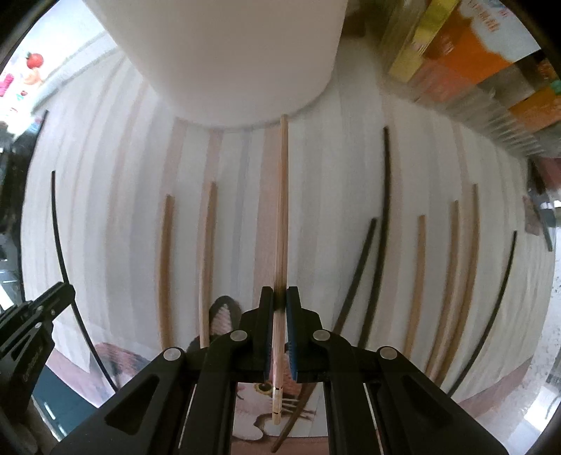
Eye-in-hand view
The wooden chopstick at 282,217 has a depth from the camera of 13.2 centimeters.
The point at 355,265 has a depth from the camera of 14.0 centimeters.
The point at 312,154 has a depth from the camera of 13.9 centimeters.
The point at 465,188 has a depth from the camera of 13.7 centimeters.
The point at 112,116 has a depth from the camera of 14.1 centimeters.
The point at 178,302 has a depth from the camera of 14.3 centimeters.
